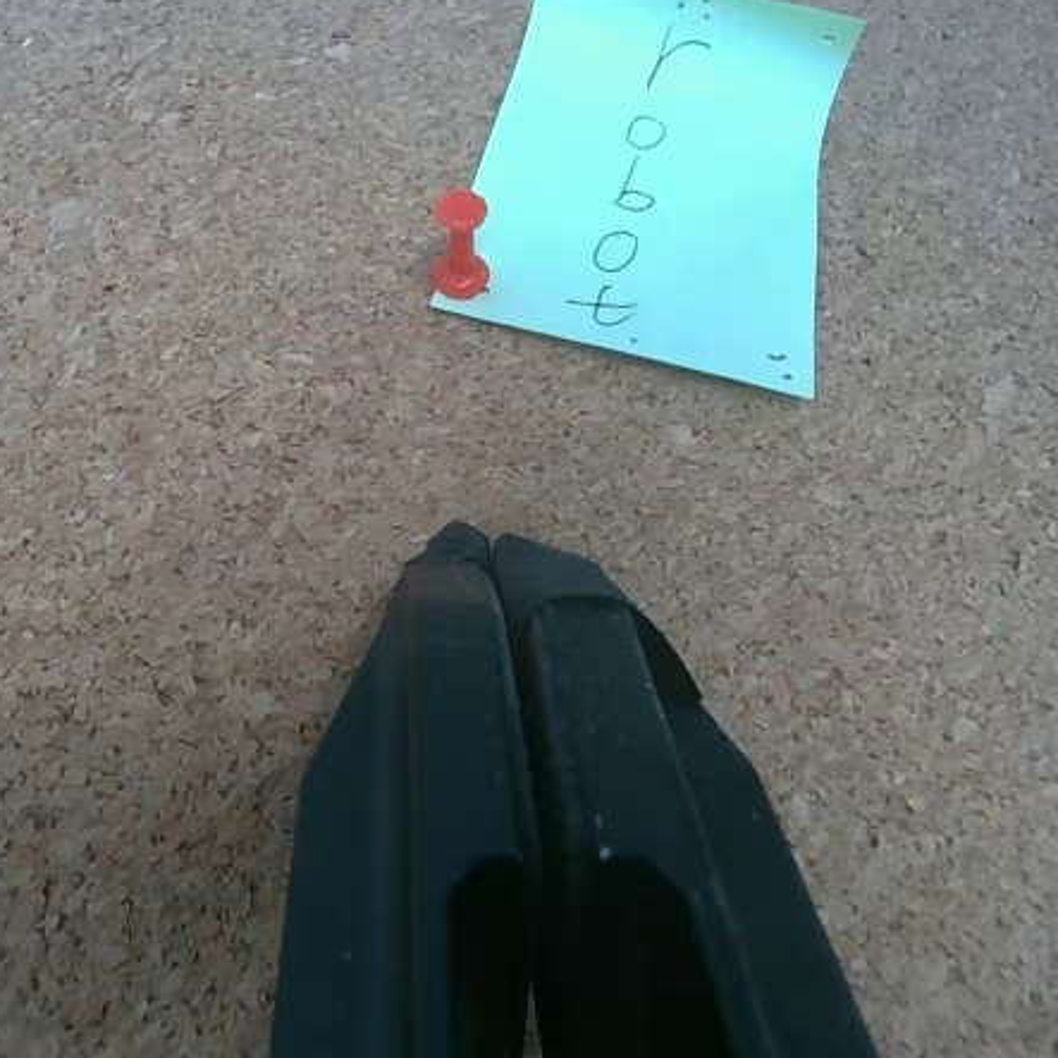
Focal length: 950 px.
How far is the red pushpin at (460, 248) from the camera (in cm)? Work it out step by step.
Actual size: about 1.5 cm
Edge pixels: (460, 187), (460, 299)
Apparent size = 299 - 187 = 112 px
Distance = focal length * actual size / apparent size = 950 * 1.5 / 112 = 12.7 cm
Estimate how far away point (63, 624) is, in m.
0.100
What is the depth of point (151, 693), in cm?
9.7
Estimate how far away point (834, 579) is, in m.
0.111
